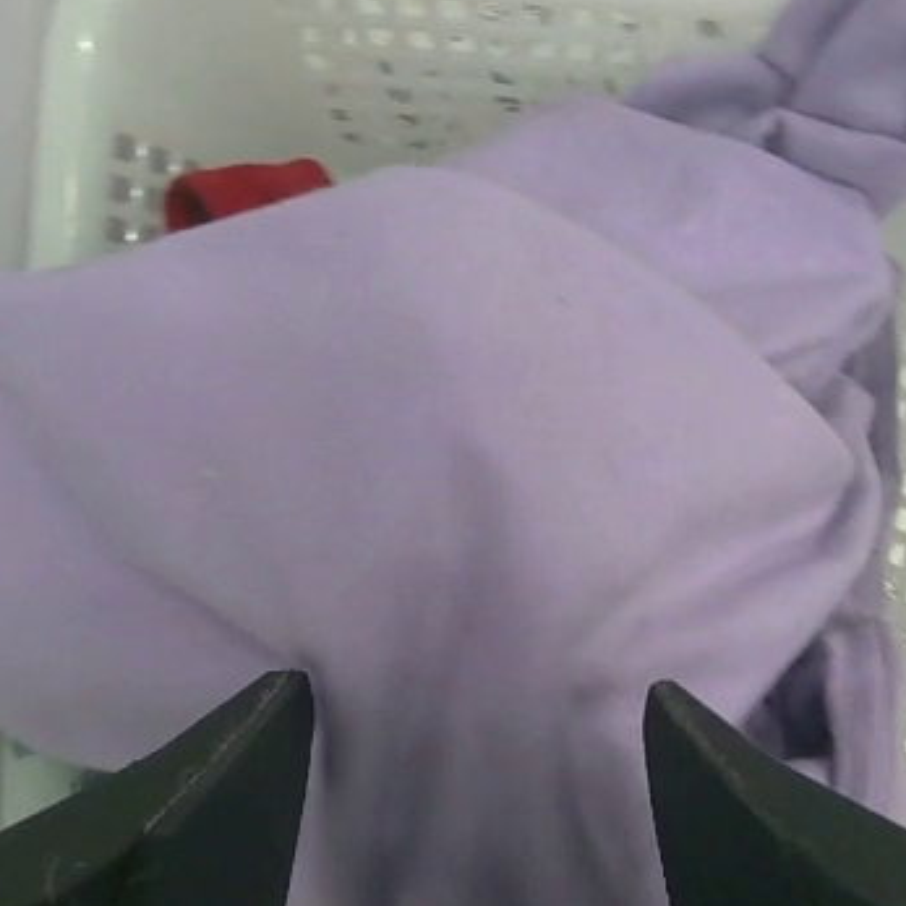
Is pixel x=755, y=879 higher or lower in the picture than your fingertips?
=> Lower
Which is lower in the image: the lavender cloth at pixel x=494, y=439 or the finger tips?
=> The finger tips
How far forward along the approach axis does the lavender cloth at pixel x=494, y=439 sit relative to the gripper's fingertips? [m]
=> 0.032
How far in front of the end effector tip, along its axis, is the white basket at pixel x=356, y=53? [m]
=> 0.191
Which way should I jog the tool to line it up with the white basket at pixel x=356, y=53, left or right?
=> left
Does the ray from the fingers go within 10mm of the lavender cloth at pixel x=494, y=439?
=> No
